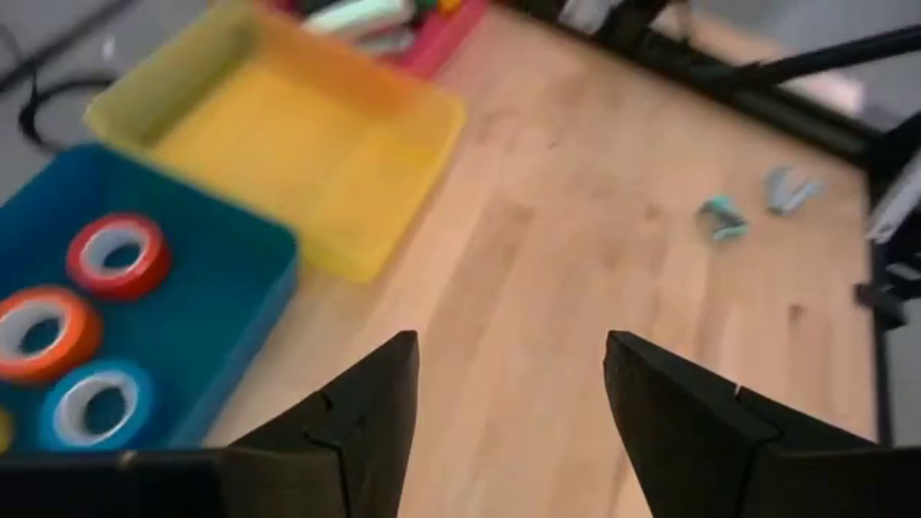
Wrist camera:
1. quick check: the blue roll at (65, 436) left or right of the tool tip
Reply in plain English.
Compared with the jaws, the blue roll at (65, 436) is off to the left.
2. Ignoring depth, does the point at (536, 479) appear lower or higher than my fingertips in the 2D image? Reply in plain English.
In the 2D image, the point at (536, 479) appears lower than the fingertips.
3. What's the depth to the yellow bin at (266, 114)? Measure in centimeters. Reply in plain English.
The camera is separated from the yellow bin at (266, 114) by 46.0 cm.
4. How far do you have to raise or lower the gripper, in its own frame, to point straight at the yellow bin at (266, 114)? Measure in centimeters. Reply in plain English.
The TCP, moving up or down in gripper coordinates to center on the yellow bin at (266, 114), needs to go 3.9 cm up.
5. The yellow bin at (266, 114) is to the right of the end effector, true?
no
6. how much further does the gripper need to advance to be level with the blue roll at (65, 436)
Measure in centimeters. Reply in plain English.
The axial distance from the jaws to the blue roll at (65, 436) is 13.9 cm.
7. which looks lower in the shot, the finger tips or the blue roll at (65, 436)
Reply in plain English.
In the shot, the blue roll at (65, 436) appears lower than the finger tips.
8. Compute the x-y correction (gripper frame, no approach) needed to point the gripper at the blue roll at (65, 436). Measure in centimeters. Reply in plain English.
Aligning the claw with the blue roll at (65, 436) in gripper coordinates takes 26.2 cm left and 14.6 cm down.
